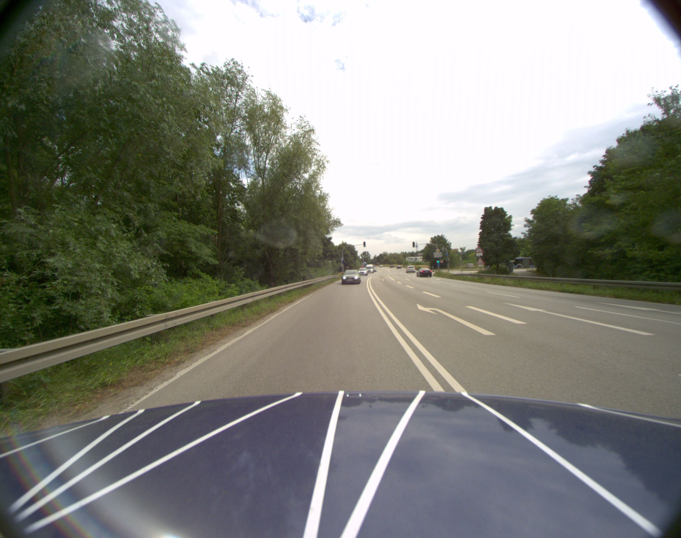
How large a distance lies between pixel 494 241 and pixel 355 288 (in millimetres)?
29239

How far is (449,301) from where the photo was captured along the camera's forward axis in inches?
461

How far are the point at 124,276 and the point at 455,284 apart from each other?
23145mm

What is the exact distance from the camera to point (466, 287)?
19015 mm

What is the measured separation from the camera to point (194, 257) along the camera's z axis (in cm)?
1083

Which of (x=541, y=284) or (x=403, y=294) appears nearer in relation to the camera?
(x=403, y=294)

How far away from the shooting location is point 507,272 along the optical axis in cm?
3777

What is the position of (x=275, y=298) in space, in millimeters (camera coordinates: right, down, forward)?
(-3239, 1335, 11733)

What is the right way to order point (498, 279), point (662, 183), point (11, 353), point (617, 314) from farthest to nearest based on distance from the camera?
point (498, 279) > point (662, 183) > point (617, 314) > point (11, 353)

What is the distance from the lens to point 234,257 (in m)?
20.1

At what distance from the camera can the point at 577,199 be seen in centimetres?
2664

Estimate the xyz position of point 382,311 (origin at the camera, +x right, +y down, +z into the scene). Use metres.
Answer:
(1.57, 1.54, 9.33)

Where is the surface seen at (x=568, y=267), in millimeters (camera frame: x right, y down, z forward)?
(26919, -556, 28415)

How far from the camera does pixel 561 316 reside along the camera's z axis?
784cm

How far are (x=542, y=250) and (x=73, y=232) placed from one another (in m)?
40.4

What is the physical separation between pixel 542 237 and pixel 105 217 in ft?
133

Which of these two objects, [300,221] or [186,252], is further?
[300,221]

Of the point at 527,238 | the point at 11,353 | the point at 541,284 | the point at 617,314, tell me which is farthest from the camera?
the point at 527,238

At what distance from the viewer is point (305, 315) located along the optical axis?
871 cm

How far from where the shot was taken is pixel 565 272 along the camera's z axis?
2888 cm

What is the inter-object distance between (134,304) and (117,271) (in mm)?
1018

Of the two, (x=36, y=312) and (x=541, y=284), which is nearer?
(x=36, y=312)

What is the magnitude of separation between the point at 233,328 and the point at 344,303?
605 centimetres
